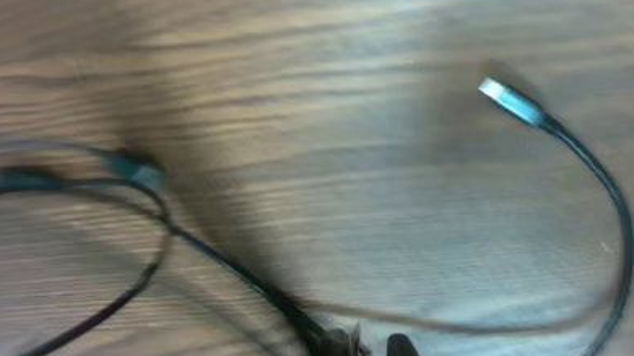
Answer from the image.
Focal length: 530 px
How far away from the viewer does the spot at (x=387, y=321) sit? In m, please. Answer in a sentence. Along the camera's viewing axis, the spot at (x=387, y=321) is 0.290 m out.
Estimate depth: the spot at (x=423, y=238). In m, please. Answer in a sentence. The spot at (x=423, y=238) is at a depth of 0.271 m.
Quick one: the spot at (x=581, y=111) or the spot at (x=218, y=298), which is farther out from the camera? Answer in a sentence. Of the spot at (x=218, y=298) and the spot at (x=581, y=111), the camera is farther from the spot at (x=218, y=298).
Depth of the spot at (x=7, y=54) from the viewer? In m, please. Answer in a sentence. The camera sees the spot at (x=7, y=54) at a depth of 0.304 m.
